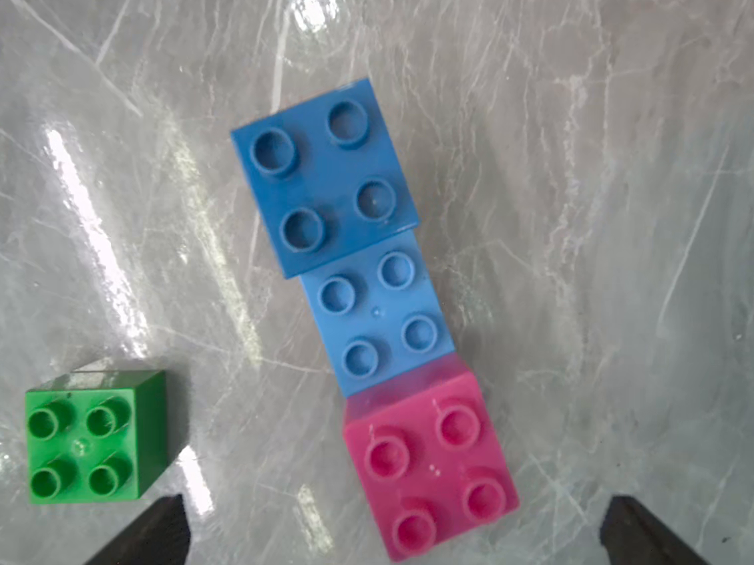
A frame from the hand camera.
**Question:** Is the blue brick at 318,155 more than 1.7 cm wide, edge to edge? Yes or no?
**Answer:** Yes.

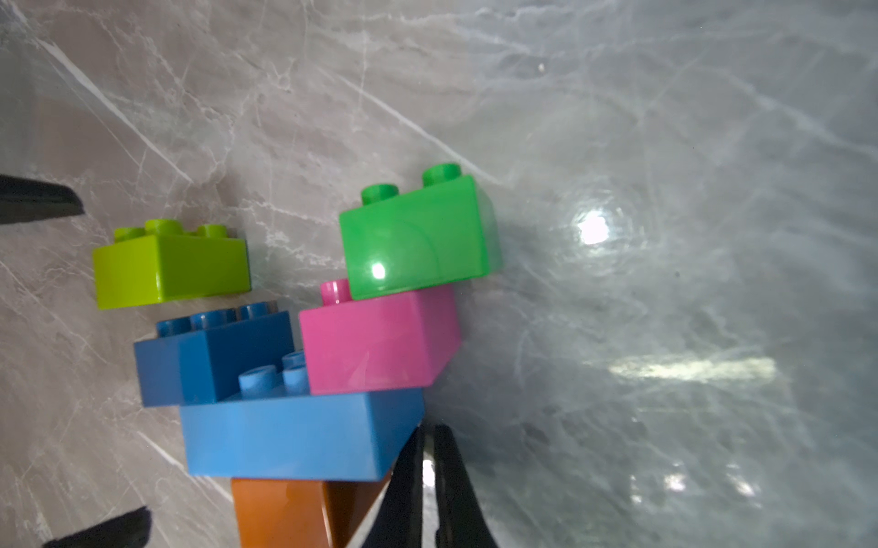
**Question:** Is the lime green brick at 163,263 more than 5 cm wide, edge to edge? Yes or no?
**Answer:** No.

